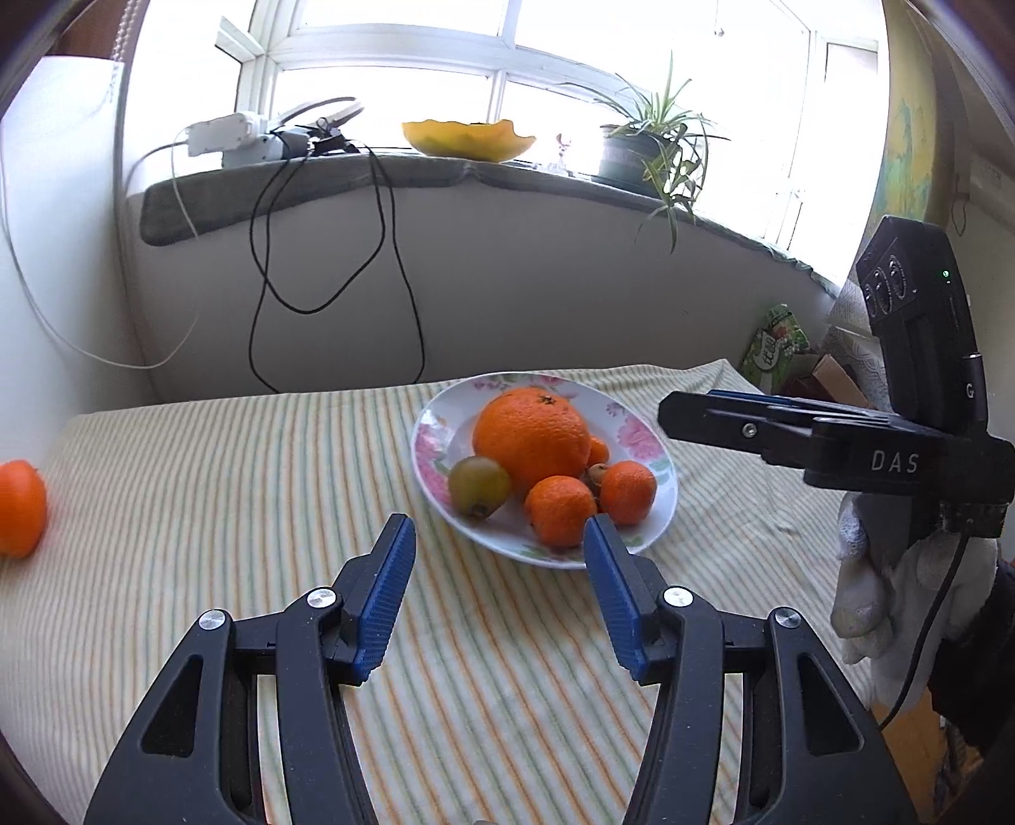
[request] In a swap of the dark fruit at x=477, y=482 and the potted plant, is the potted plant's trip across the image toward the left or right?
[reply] left
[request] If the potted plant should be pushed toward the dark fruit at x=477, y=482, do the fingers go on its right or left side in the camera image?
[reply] right
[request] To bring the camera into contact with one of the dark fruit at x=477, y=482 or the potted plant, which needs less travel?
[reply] the dark fruit
